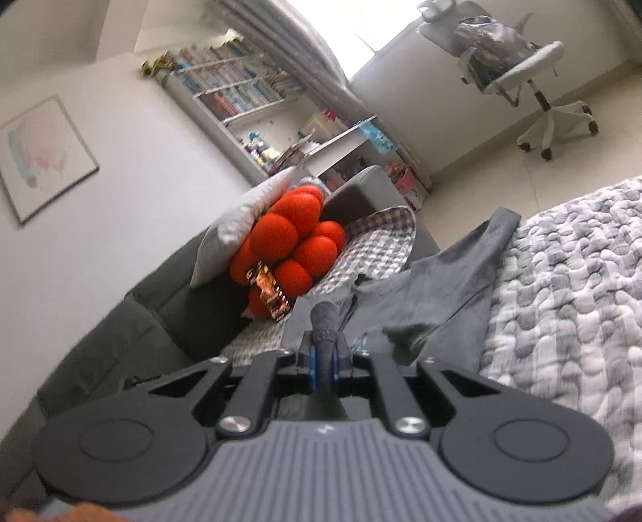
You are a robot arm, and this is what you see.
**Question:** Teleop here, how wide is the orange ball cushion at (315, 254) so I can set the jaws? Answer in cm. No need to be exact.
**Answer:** 10 cm

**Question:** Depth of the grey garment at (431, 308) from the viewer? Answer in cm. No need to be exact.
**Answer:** 29 cm

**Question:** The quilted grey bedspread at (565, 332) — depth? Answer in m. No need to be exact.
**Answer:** 0.15 m

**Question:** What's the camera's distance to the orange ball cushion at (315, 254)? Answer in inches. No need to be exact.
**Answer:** 31 in

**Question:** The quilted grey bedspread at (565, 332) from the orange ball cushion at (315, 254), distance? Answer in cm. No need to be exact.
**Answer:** 67 cm

